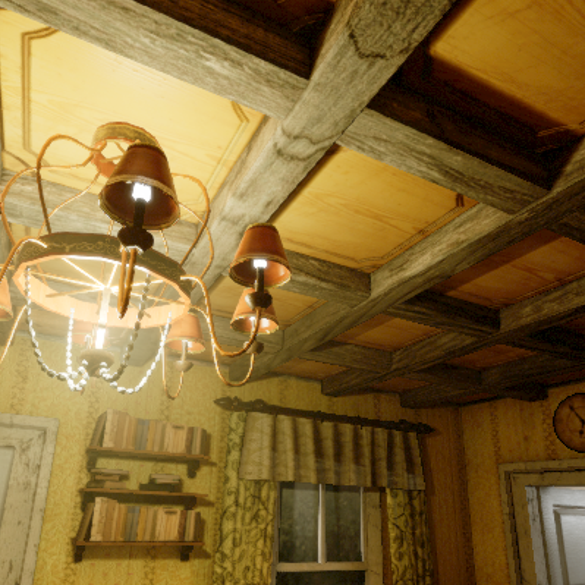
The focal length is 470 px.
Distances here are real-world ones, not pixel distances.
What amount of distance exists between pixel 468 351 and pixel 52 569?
283 cm

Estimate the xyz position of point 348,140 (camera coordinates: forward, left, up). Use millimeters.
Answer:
(1337, -142, 390)

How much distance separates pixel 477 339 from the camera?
2688 millimetres

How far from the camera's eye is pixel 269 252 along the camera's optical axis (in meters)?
1.13

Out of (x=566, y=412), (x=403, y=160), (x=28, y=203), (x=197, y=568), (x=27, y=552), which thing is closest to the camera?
(x=403, y=160)

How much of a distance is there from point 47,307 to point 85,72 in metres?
0.64

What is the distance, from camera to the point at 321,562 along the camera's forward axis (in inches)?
133

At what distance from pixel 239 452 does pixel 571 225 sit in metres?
2.41

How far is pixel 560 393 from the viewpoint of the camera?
3.87 metres

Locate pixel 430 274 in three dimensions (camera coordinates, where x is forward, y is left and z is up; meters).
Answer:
(1.99, -0.55, 0.05)

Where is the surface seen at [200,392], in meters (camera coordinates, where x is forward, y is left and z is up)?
(3.42, 0.70, -0.76)

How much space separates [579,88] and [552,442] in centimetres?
330

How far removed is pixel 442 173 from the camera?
1.46m

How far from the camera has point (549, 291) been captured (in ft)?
7.86

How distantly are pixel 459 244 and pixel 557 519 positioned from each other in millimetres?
3362

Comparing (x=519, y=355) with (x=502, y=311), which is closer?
(x=502, y=311)

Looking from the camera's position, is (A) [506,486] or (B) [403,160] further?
(A) [506,486]

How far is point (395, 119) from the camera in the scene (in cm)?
128

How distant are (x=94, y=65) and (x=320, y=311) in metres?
1.62

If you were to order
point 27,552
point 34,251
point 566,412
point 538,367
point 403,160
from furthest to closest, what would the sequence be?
point 566,412 → point 538,367 → point 27,552 → point 403,160 → point 34,251

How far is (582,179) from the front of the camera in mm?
1470

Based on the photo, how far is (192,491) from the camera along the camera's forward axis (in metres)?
3.10

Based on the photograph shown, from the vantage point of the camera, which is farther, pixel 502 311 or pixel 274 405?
pixel 274 405
